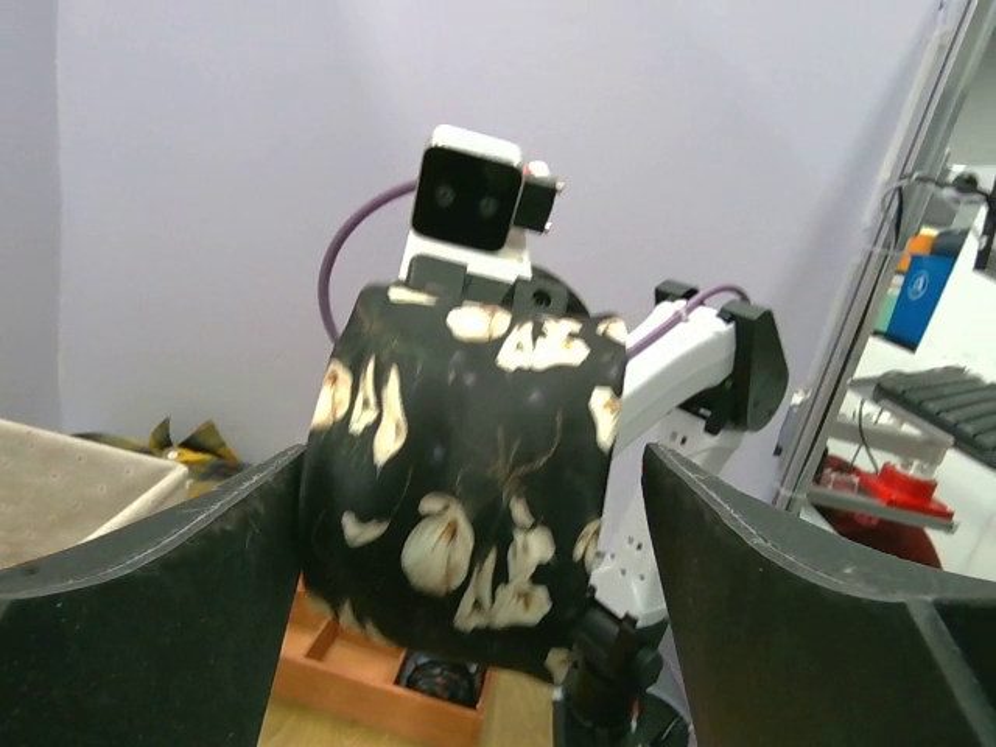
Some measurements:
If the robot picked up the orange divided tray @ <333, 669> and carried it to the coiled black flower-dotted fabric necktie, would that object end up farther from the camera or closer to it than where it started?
Closer.
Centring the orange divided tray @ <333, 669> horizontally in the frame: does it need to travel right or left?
Right.
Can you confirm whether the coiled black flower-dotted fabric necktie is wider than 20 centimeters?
No.
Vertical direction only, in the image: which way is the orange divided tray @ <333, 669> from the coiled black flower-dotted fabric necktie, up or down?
Down.
